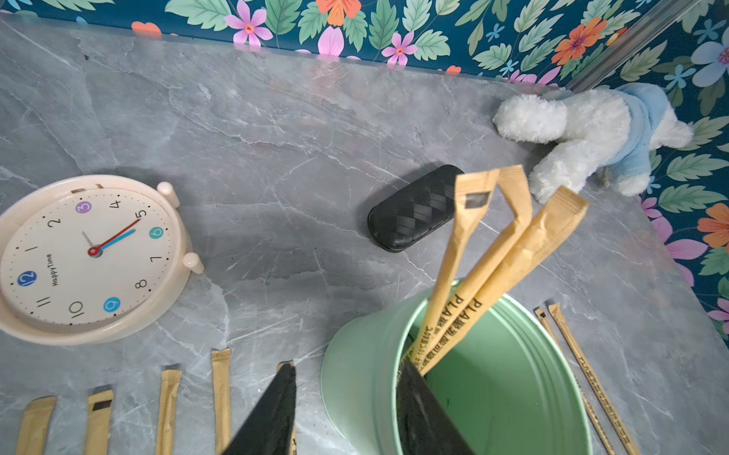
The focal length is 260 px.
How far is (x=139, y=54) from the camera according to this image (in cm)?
30.2

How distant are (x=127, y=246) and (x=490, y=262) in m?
0.260

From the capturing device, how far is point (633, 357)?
36.8 centimetres

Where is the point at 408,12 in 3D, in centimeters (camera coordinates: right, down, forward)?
(6.7, -30.9, 40.2)

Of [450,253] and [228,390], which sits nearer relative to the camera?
[450,253]

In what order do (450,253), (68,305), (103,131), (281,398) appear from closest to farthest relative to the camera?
(281,398) → (450,253) → (68,305) → (103,131)

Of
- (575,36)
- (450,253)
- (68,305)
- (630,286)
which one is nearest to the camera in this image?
(450,253)

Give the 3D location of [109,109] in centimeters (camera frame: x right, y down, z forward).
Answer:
(-27.4, -11.9, 26.5)

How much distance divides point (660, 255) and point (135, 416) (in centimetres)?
75.0

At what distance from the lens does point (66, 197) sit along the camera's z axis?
0.199 metres

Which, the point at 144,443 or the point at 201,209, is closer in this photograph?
the point at 144,443

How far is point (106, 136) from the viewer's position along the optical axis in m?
0.254

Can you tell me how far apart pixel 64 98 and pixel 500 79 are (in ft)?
2.248

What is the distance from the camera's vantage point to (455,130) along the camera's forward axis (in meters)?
0.433

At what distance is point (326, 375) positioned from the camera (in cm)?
22.2

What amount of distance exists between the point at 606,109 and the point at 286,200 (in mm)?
480

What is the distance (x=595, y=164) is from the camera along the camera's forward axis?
0.408 metres

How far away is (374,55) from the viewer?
444 millimetres

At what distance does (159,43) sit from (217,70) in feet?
0.246

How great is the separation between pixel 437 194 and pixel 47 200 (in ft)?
1.175

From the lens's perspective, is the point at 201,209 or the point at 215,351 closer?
the point at 215,351

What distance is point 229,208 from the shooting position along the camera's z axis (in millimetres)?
267

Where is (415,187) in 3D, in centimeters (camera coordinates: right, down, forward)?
(6.0, -4.4, 31.0)
